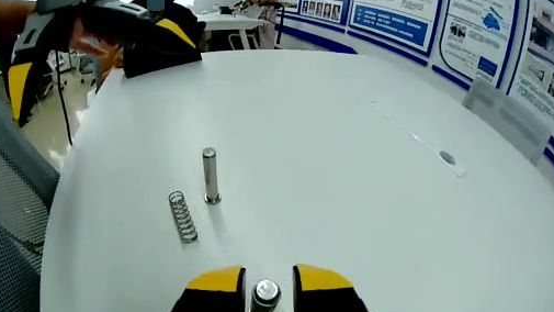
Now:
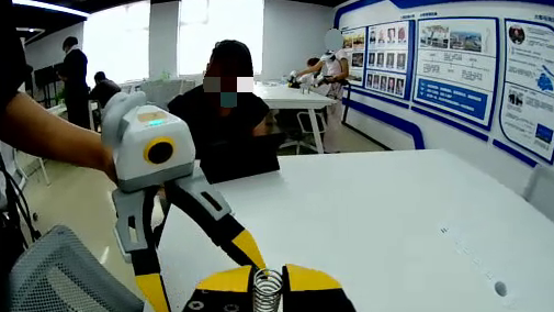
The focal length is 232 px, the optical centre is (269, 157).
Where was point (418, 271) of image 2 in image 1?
[347, 127]
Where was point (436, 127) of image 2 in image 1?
[372, 51]
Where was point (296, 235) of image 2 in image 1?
[214, 99]
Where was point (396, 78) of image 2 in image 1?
[333, 4]
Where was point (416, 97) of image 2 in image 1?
[352, 22]
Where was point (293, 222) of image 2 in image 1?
[212, 91]
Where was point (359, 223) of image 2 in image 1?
[280, 90]
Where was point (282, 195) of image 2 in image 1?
[203, 75]
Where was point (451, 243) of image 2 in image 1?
[383, 113]
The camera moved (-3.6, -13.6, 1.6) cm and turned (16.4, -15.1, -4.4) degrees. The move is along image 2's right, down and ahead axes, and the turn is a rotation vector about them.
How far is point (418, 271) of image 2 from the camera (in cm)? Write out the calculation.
In image 1: (347, 127)
Lens distortion: too large to triangulate
Depth: about 30.7 cm
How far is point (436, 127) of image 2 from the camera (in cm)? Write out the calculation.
In image 1: (372, 51)
Lens distortion: too large to triangulate
Depth: about 208.8 cm
